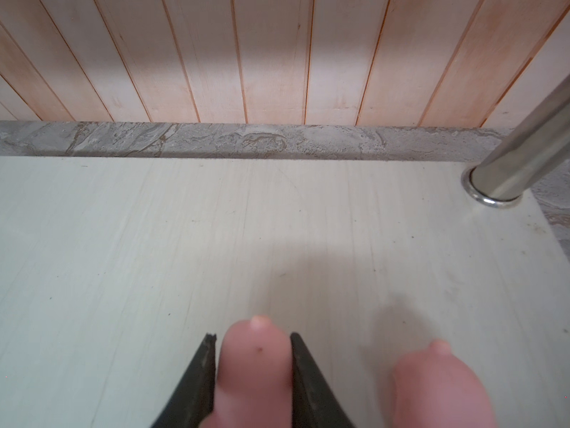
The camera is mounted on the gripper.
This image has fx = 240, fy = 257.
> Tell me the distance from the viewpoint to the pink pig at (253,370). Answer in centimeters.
7.4 cm.
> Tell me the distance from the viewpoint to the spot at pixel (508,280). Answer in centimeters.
14.3 cm.
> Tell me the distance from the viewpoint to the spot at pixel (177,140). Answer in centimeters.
29.4 cm.
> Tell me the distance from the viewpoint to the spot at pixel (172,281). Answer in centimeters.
14.0 cm.
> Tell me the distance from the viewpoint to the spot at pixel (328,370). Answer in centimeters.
12.0 cm.
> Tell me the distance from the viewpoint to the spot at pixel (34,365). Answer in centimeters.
11.6 cm.
